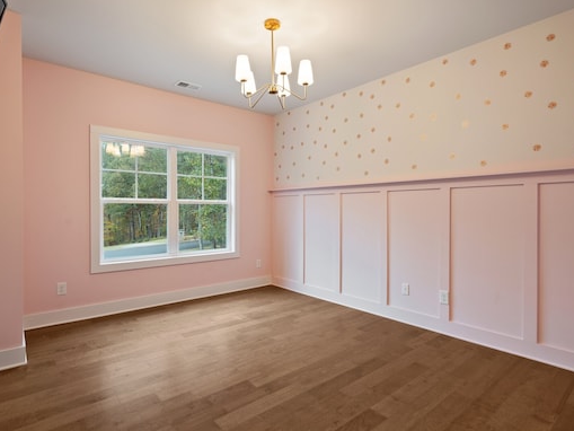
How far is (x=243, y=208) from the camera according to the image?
4854 millimetres

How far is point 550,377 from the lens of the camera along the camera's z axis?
7.67 feet

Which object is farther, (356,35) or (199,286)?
(199,286)

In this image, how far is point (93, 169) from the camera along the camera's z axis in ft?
11.7

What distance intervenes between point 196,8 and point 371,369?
2.98 metres

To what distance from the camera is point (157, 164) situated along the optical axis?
13.6ft

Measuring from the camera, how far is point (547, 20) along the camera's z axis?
259 centimetres

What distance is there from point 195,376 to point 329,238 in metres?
2.51

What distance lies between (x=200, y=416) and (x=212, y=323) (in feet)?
5.13

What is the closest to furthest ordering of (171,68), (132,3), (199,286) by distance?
(132,3) < (171,68) < (199,286)

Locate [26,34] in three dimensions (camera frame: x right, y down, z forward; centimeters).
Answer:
(-221, -153, 275)

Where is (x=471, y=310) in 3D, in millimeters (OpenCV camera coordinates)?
(1696, 878, 2997)

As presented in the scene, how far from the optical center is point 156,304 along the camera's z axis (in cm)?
400

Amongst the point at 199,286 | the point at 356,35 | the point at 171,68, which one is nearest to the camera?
the point at 356,35

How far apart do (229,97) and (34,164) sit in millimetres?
2316

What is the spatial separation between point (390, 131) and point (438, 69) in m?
0.72

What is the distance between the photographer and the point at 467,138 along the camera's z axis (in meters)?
3.04

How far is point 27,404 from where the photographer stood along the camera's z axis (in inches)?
76.0

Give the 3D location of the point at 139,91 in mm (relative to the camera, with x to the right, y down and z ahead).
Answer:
(-1763, -1467, 3875)

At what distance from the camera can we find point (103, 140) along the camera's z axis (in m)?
3.71

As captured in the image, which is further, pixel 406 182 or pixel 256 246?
pixel 256 246

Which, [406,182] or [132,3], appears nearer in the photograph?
[132,3]

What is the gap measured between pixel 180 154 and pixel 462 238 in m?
3.48
